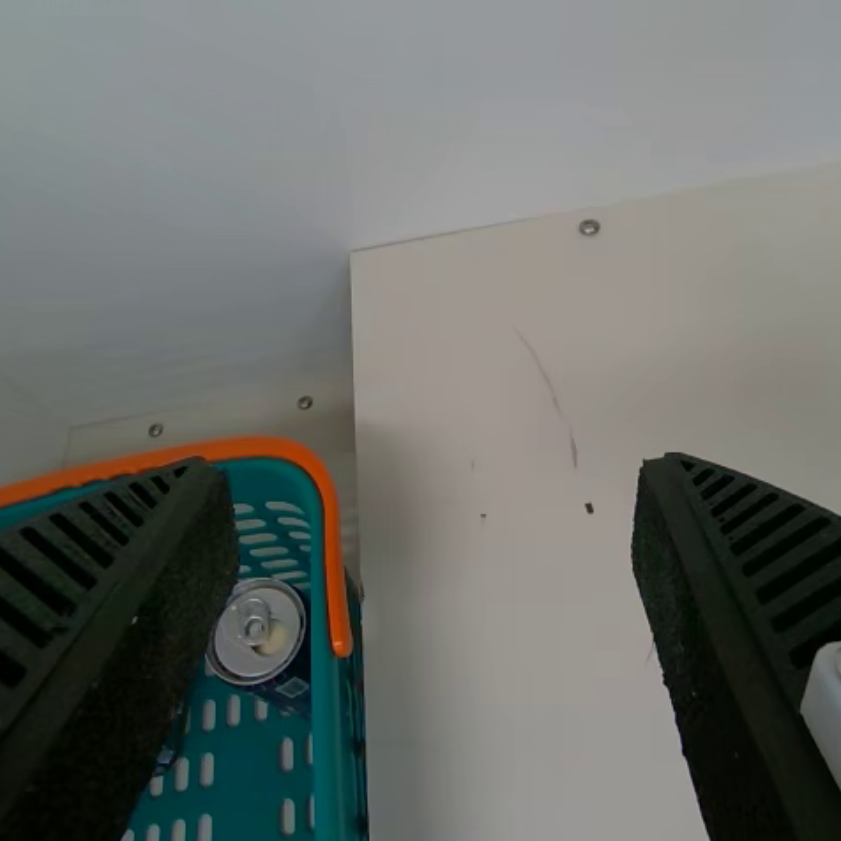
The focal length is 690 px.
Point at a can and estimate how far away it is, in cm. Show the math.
Location: (258, 652)
Edge pixels: (258, 578), (258, 695)
Size in the image = 695 - 578 = 117 px
Actual size ~ 5.7 cm
Distance from the camera = focal length * actual size / size in the image = 690 * 5.7 / 117 = 33.6 cm
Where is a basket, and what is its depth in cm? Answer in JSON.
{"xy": [262, 778], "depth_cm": 45.2}
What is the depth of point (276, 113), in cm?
39.4
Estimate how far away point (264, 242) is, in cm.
47.4
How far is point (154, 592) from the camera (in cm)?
8.5
